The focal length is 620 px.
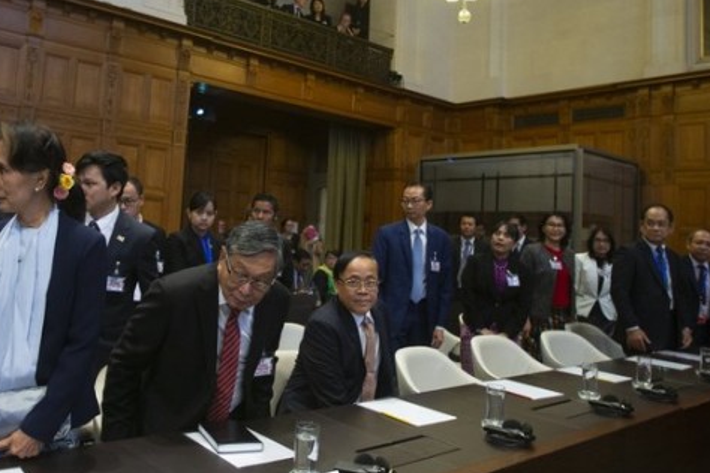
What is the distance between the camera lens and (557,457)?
2.07m

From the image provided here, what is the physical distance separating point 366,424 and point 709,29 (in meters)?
9.83

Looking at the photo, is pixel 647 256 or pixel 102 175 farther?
pixel 647 256

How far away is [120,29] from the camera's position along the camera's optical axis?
7062 millimetres

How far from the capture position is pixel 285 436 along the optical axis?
1889 mm

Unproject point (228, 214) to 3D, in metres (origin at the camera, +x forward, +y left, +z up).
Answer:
(10.95, 2.30, 0.40)

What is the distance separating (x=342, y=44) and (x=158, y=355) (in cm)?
879

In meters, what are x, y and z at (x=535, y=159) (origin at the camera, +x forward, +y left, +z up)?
(10.10, -2.66, 1.21)

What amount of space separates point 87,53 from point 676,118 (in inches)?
331

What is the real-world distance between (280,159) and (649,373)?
9244 mm

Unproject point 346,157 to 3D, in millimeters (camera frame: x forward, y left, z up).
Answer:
(10903, 198, 1385)

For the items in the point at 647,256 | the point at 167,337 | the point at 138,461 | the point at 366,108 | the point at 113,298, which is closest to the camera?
the point at 138,461

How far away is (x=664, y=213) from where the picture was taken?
4.86 metres

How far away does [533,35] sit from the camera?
11469 mm

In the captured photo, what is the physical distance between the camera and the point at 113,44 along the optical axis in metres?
7.05

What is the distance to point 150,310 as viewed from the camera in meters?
1.92

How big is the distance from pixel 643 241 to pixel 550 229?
117 cm

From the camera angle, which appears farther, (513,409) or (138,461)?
(513,409)

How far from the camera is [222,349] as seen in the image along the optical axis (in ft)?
6.67

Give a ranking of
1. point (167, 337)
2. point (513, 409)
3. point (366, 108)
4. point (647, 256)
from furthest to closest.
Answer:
point (366, 108) → point (647, 256) → point (513, 409) → point (167, 337)

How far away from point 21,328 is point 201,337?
0.56 metres

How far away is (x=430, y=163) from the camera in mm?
11206

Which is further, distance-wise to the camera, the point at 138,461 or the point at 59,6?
the point at 59,6
